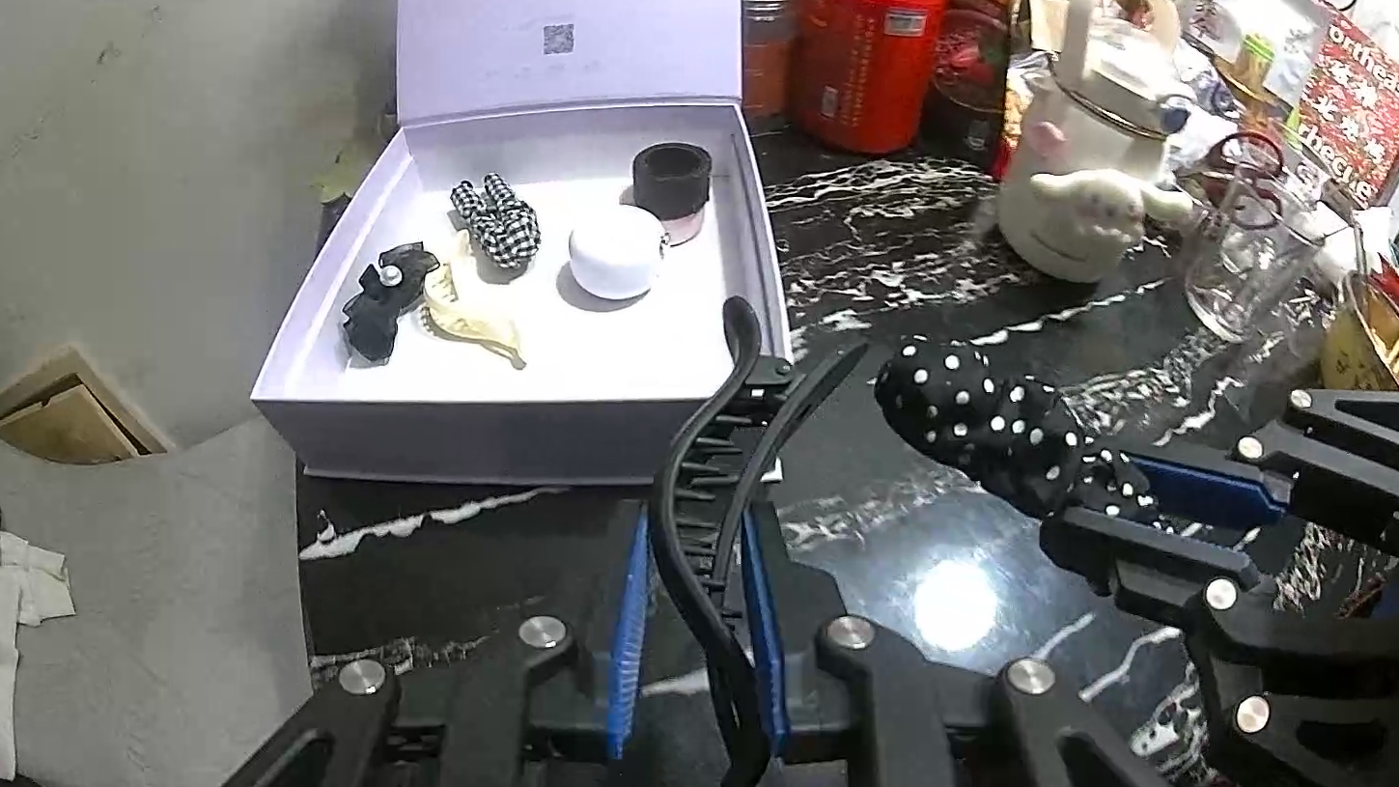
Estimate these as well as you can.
> Using the camera axes x right, y up, z backward, what are the x, y, z coordinates of the white figurine bottle in inches?
8.5, 4.1, -10.1
> What translation vector, in inches, points from the camera to the short black cylinder? Axes: x right, y up, z backward.
-0.5, 3.8, -11.8
> Provide the 3D position vector of the checked scrunchie in the camera's frame, axes x right, y up, z backward, in inches.
-4.5, 3.2, -12.8
> Compute the position of the red canister relative to the camera in inches. Axis convention: x right, y up, z backward.
4.6, 8.3, -13.4
